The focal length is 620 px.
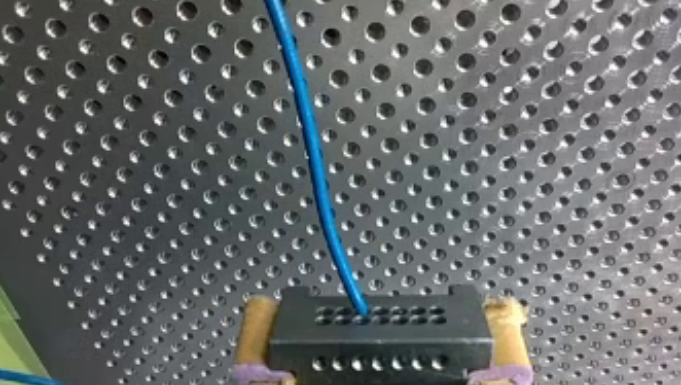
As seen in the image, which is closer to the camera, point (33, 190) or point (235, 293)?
point (33, 190)

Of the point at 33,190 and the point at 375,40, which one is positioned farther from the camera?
the point at 33,190

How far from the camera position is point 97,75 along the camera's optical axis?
29.9cm

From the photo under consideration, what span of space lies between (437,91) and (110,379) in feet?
1.02

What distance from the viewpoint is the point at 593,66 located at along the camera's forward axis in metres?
0.29

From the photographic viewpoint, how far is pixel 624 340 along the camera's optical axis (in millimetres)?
404

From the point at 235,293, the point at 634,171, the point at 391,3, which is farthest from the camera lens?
the point at 235,293

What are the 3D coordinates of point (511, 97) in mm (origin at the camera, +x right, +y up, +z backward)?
(83, 46, -299)

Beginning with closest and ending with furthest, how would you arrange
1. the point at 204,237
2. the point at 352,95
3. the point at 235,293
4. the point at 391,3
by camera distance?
1. the point at 391,3
2. the point at 352,95
3. the point at 204,237
4. the point at 235,293

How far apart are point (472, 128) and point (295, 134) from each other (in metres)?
0.09

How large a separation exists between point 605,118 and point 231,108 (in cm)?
18.4

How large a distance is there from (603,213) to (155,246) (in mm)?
255

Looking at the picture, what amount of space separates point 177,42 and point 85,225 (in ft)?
0.42

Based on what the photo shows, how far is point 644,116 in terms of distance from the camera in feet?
0.99

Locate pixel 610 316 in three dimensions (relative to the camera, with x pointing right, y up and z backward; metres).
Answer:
(0.175, -0.080, -0.390)

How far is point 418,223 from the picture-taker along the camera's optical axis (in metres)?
0.35

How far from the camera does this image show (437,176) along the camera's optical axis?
12.89 inches

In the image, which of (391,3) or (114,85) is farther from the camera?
(114,85)

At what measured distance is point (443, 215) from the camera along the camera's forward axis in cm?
34.3

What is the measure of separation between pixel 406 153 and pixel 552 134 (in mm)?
74

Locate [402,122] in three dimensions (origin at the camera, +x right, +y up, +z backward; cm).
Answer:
(3.1, 3.5, -30.8)

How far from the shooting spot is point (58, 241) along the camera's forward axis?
36.2 centimetres

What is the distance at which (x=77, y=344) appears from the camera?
1.372 ft
